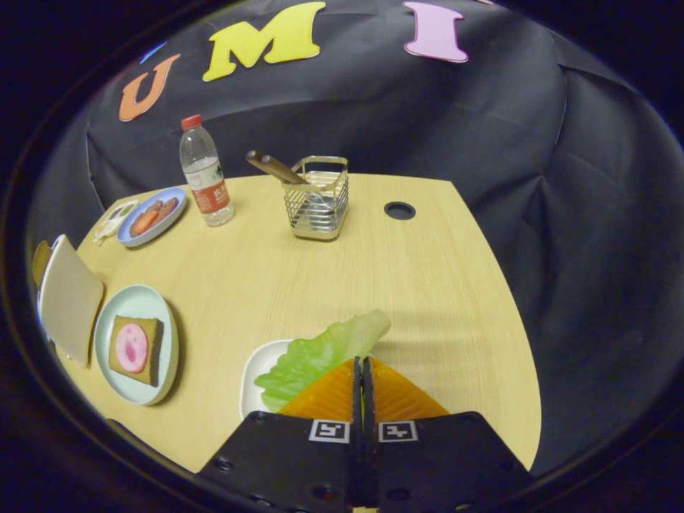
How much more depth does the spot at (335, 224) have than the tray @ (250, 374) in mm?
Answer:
With the tray @ (250, 374) set to zero depth, the spot at (335, 224) sits at 129 mm.
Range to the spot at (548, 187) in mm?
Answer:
The camera sees the spot at (548, 187) at a depth of 422 mm.
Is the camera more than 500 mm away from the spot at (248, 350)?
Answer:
no
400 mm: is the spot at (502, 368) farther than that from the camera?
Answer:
no
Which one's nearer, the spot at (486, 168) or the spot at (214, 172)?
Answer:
Depth-wise, of the spot at (486, 168) and the spot at (214, 172), the nearer is the spot at (214, 172).
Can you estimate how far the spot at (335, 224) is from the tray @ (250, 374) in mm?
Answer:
The Euclidean distance from the tray @ (250, 374) to the spot at (335, 224) measures 247 mm.
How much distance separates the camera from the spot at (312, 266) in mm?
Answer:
In this image, the depth of the spot at (312, 266) is roughly 307 mm.
